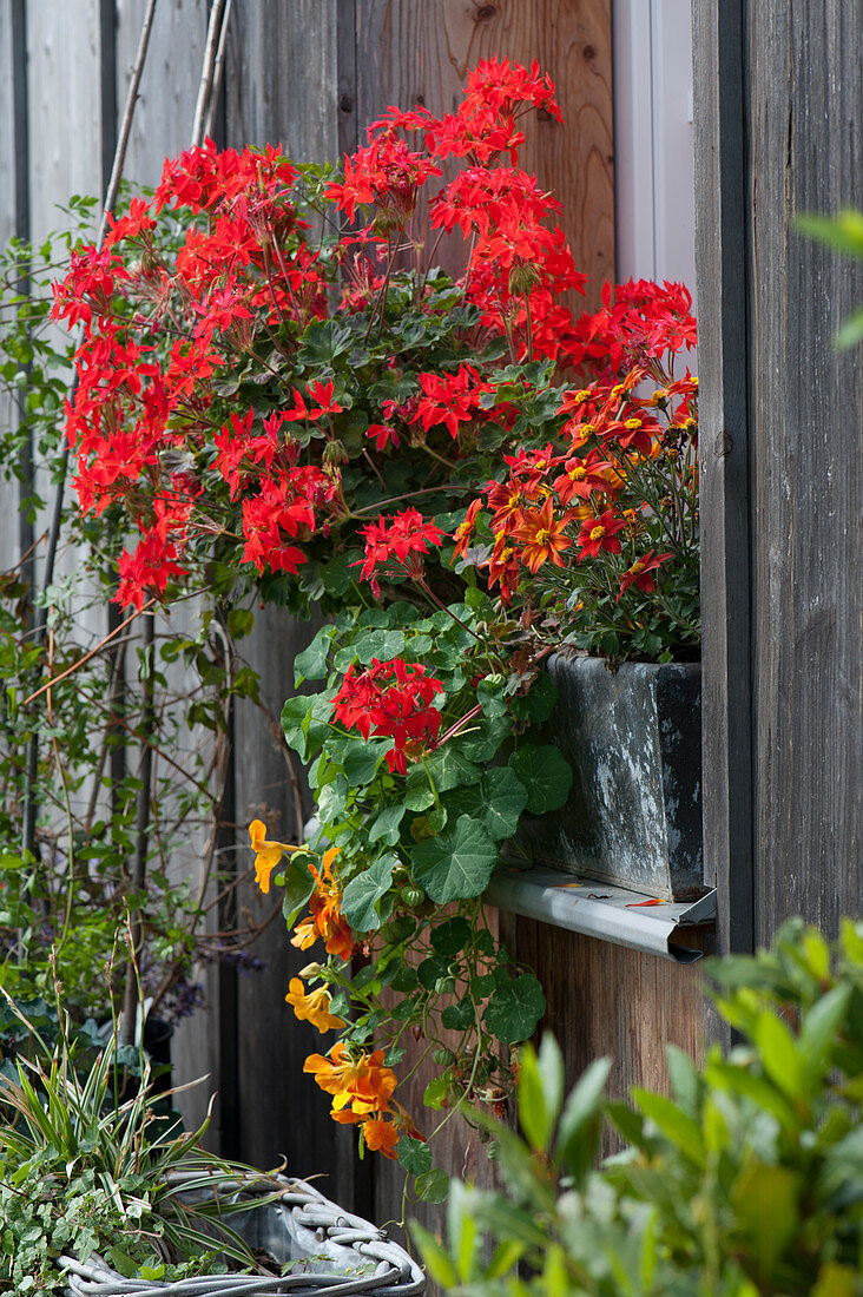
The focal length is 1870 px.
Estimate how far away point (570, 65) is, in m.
2.070
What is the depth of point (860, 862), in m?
1.303
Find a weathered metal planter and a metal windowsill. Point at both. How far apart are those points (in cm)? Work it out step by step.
Weathered metal planter: at (628, 777), depth ~ 154.2 cm
Metal windowsill: at (603, 909), depth ~ 151.3 cm
Difference across the image ~ 10.8 cm
Depth difference = 154.2 - 151.3 = 2.9 cm
Straight-line distance = sqrt(difference across the image**2 + depth difference**2) = sqrt(10.8**2 + 2.9**2) = 11.2 cm
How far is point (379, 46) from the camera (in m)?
2.017
